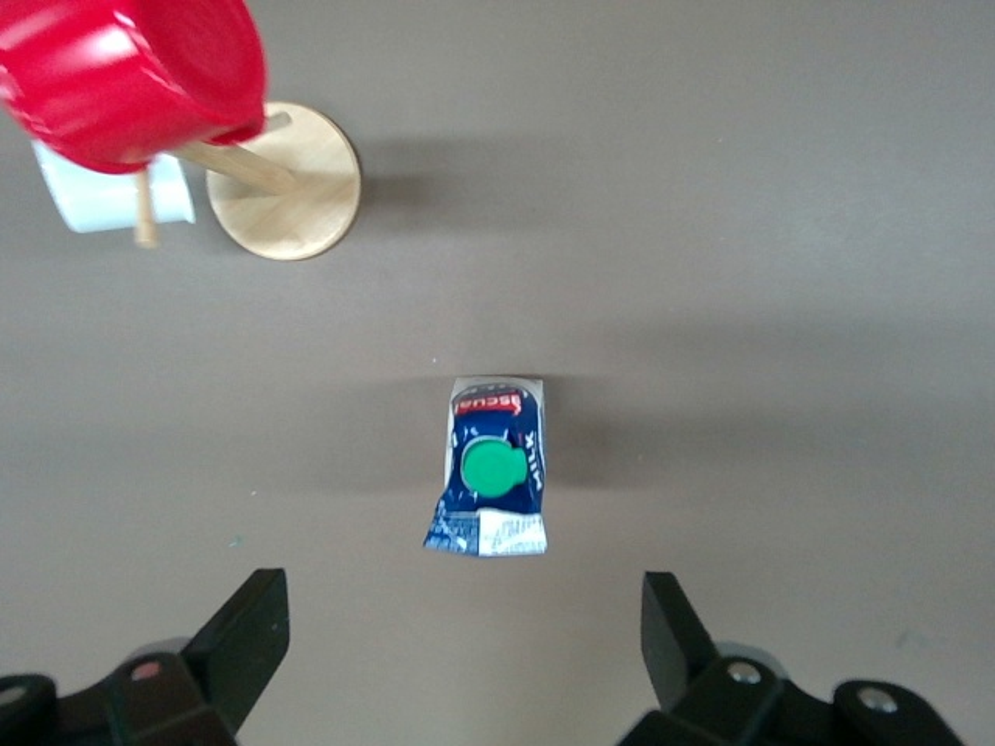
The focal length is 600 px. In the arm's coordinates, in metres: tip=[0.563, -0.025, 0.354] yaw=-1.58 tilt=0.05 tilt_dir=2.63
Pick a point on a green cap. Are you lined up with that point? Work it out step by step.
Green cap: at (495, 467)
Where the gripper would land: (490, 452)
Gap right in the picture ≈ 0.002 m
Gap up in the picture ≈ -0.008 m
Picture right, in the arm's axes = (cos(yaw), sin(yaw)) = (cos(-1.58), sin(-1.58)) = (-0.009, -1.000)
Picture up, in the arm's axes = (-sin(yaw), cos(yaw)) = (1.000, -0.009)
Move = gap right × picture right + gap up × picture up = 0.002 × (-0.009, -1.000) + (-0.008) × (1.000, -0.009) = (-0.008, -0.002) m
Goal = tip + move = (0.563, -0.025) + (-0.008, -0.002) = (0.555, -0.027) m
Distance to move = √((-0.008)² + (-0.002)²) = 0.008 m
Lined up (within 0.02 m)? 0.008 < 0.02, so yes
